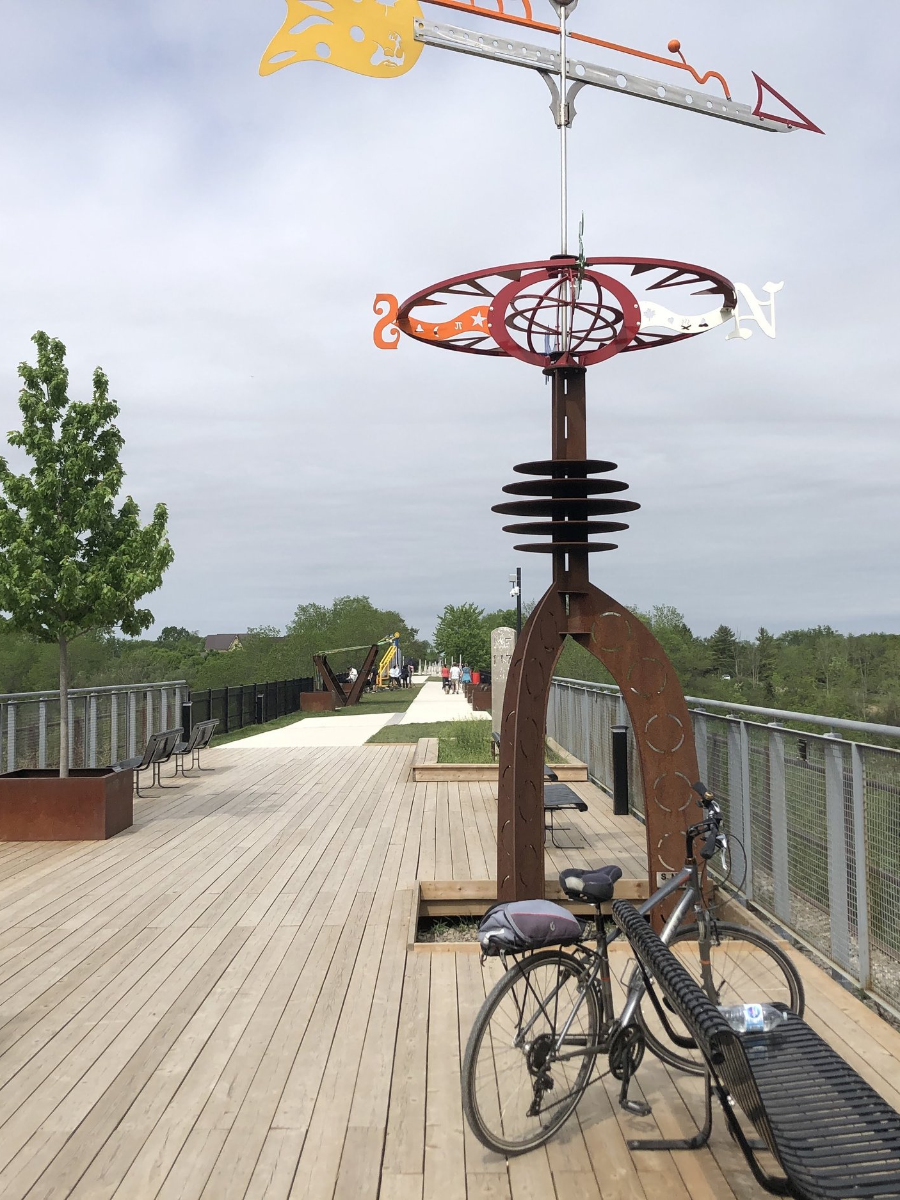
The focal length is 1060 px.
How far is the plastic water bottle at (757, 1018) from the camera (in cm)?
315.8
